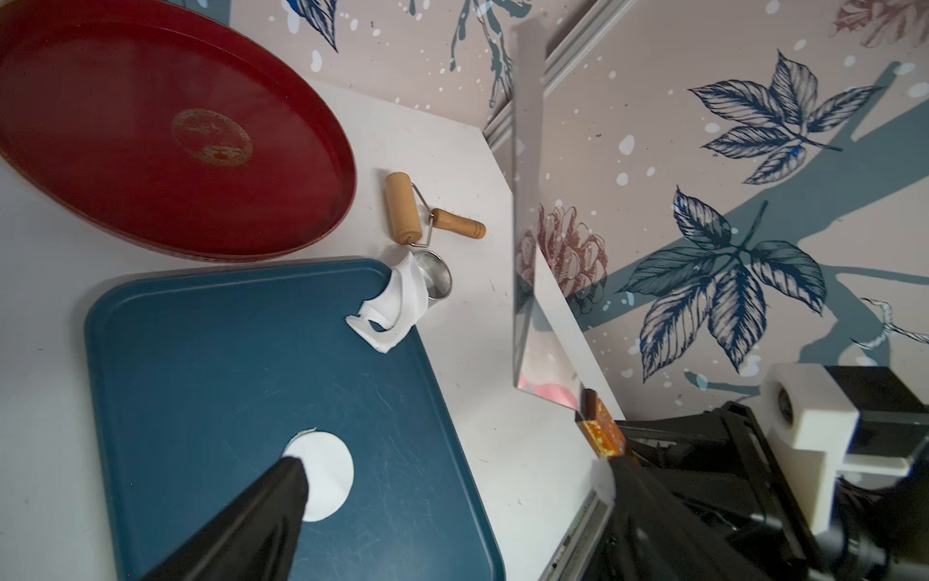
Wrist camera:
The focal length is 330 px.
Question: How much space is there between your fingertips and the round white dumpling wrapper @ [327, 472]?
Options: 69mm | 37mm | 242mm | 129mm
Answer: 242mm

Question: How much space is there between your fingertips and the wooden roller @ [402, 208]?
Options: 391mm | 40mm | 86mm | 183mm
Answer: 391mm

